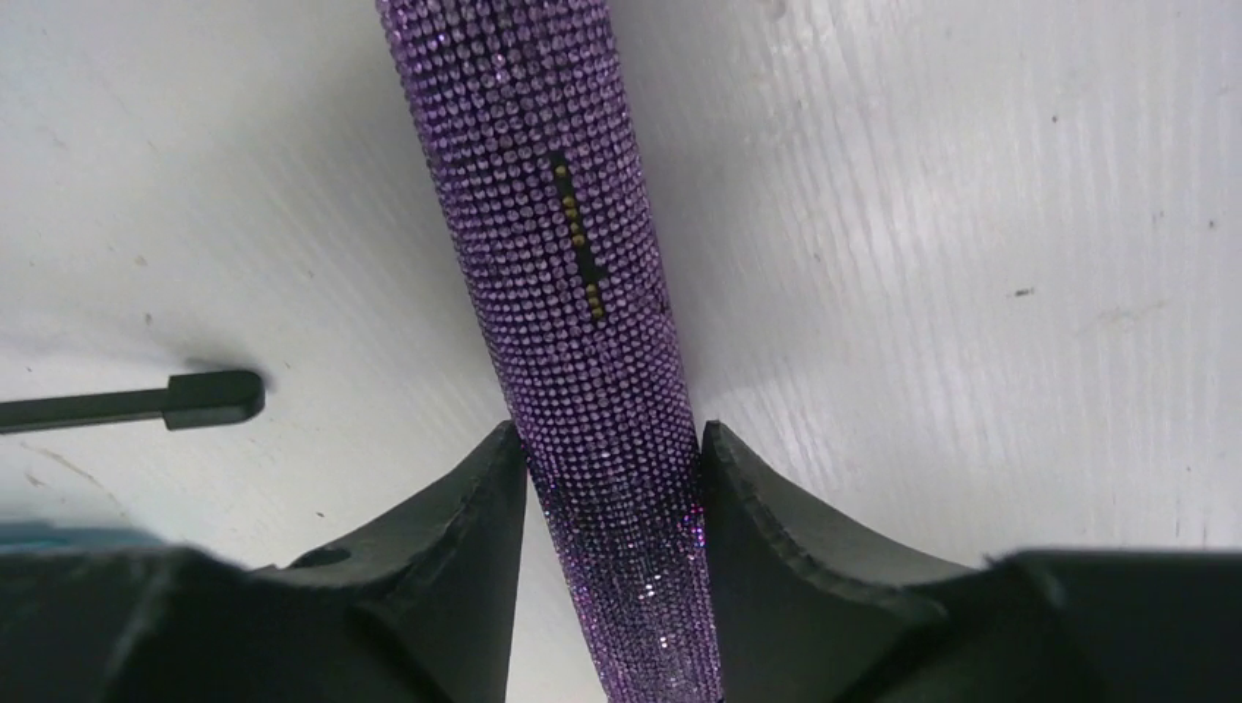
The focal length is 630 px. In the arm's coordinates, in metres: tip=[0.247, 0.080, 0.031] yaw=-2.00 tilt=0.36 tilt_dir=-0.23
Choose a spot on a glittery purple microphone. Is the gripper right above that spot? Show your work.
Glittery purple microphone: pixel (506, 62)
Going straight down, the gripper lands at: (616, 432)
Gap right in the image ≈ -0.015 m
Gap up in the image ≈ 0.081 m
Image right, in the arm's axes = (cos(yaw), sin(yaw)) = (cos(-2.00), sin(-2.00)) = (-0.416, -0.909)
Image up, in the arm's axes = (-sin(yaw), cos(yaw)) = (0.909, -0.416)
Move = gap right × image right + gap up × image up = -0.015 × (-0.416, -0.909) + 0.081 × (0.909, -0.416) = (0.080, -0.020) m
New position = tip + move = (0.247, 0.080) + (0.080, -0.020) = (0.327, 0.060) m
Distance to move = √(0.080² + (-0.020)²) = 0.082 m
Lined up (within 0.02 m)? 0.082 ≥ 0.02, so no
